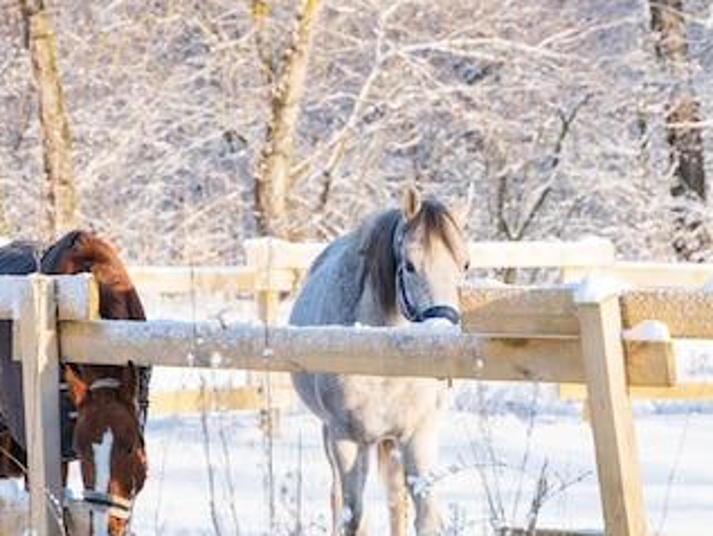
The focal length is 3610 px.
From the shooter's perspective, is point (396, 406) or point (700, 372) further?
point (700, 372)

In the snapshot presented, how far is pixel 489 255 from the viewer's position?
23064mm

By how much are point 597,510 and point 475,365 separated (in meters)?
6.50

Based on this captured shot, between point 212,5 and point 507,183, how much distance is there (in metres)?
4.13

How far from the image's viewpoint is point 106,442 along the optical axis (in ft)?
35.7

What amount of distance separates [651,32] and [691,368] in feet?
46.6

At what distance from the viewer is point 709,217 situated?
39192mm

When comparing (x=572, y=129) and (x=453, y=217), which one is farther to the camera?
(x=572, y=129)

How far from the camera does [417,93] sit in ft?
137

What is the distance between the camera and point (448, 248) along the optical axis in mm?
12869

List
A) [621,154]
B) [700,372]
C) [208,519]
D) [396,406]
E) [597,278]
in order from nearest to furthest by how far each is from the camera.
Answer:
[597,278], [396,406], [208,519], [700,372], [621,154]

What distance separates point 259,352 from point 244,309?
21.9 meters

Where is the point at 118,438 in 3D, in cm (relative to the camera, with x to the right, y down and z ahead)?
(-72, 51, 1091)

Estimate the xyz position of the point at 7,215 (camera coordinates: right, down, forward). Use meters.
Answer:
(-4.23, -0.64, 43.74)

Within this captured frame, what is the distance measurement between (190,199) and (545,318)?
3336 centimetres

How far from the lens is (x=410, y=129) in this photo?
144 ft

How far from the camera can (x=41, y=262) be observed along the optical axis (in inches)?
486

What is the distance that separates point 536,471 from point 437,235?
6.82 m

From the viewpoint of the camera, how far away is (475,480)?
1795 cm

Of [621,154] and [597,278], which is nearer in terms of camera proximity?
[597,278]

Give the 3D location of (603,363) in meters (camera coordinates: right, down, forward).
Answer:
(0.65, 0.25, 9.44)

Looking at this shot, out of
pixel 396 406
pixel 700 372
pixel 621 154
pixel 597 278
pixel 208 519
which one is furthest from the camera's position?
pixel 621 154

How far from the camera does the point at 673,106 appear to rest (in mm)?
40211
